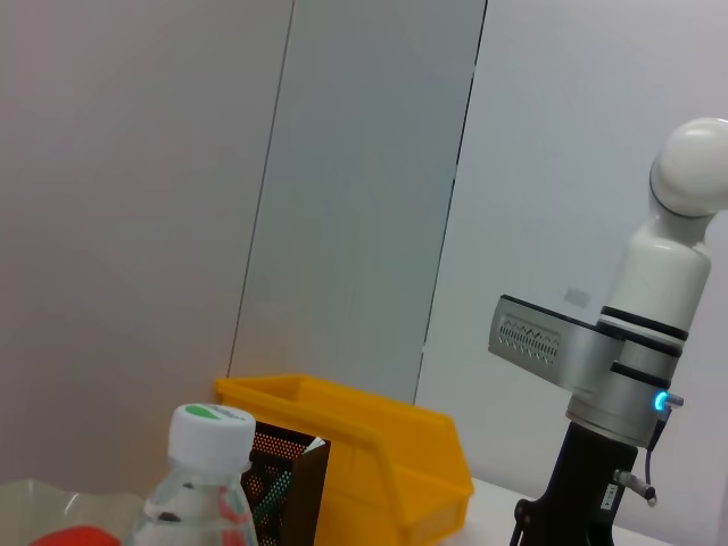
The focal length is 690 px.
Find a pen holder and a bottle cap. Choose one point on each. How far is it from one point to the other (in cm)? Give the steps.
Pen holder: at (284, 480), depth ≈ 47.0 cm
Bottle cap: at (211, 435), depth ≈ 24.7 cm
Gap across the image ≈ 8.2 cm
Depth gap = 47.0 - 24.7 = 22.3 cm
Straight-line distance = √(gap across the image² + depth gap²) = √(8.2² + 22.3²) = 23.8 cm
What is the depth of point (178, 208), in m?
0.565
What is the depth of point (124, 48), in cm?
49.5
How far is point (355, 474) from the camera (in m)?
0.565
